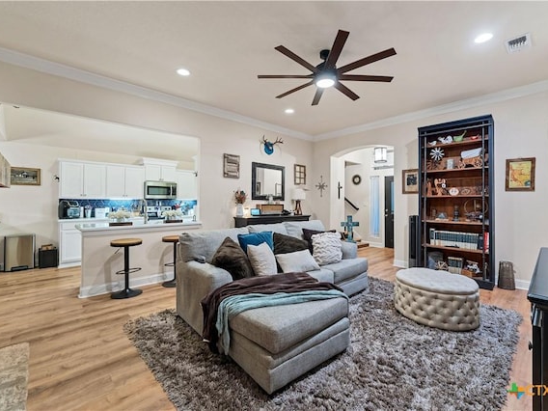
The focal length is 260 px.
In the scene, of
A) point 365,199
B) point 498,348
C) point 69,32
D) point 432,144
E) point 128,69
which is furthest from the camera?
point 365,199

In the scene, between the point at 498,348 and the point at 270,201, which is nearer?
the point at 498,348

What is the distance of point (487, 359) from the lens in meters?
1.96

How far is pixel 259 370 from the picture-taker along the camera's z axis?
1.65 meters

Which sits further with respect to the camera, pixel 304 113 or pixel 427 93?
pixel 304 113

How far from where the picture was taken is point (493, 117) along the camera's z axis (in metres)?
3.86

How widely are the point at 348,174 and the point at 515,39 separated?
5447 mm

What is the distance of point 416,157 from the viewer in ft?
15.4

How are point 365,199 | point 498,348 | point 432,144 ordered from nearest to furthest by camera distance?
point 498,348 < point 432,144 < point 365,199

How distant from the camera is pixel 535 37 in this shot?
2.48 meters

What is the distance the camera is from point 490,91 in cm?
374

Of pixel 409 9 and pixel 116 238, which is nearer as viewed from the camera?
pixel 409 9

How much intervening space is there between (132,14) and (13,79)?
1.86 m

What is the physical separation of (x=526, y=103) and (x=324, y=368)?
4.54 metres

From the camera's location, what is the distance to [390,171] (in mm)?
7109

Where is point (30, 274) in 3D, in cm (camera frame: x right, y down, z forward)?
(-429, 121, 470)

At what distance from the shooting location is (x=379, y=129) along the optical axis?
524cm

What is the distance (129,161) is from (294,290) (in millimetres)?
6267

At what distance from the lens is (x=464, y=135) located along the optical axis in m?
4.07

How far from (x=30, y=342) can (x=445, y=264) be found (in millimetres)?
5245

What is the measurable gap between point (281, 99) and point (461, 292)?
3538mm

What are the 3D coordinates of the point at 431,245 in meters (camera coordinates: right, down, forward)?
(2.62, 0.66, 4.19)

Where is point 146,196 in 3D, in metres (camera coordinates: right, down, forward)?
(-3.17, -0.23, 6.54)
